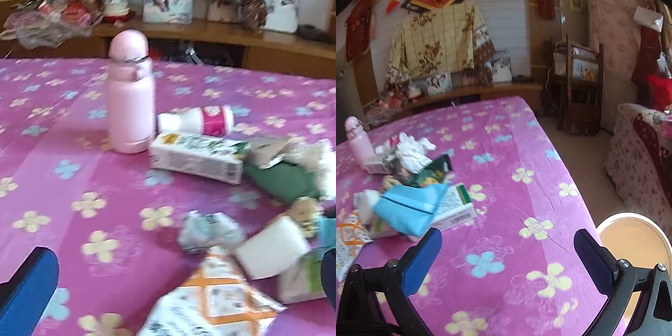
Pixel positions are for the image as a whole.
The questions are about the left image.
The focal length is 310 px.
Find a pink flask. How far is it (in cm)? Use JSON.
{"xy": [129, 93], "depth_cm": 38.8}
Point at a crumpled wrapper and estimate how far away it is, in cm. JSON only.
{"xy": [211, 229], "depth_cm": 29.6}
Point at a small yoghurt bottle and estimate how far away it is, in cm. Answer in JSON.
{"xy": [198, 121], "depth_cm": 45.7}
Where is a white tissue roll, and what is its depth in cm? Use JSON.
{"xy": [272, 244], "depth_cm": 26.5}
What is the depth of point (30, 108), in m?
0.55
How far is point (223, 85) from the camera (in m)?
0.69
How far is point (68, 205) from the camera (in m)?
0.35
